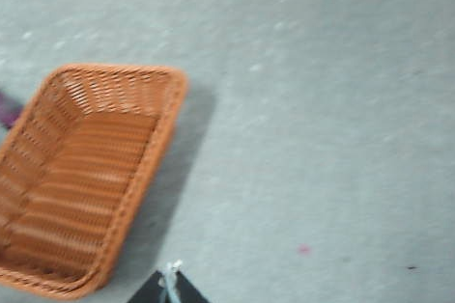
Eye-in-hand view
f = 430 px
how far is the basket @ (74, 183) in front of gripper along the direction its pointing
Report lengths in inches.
14.8

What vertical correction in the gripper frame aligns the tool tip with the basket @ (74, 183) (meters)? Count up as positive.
-0.103

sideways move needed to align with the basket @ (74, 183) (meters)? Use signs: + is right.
-0.116

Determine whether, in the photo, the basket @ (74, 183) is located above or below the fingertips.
above

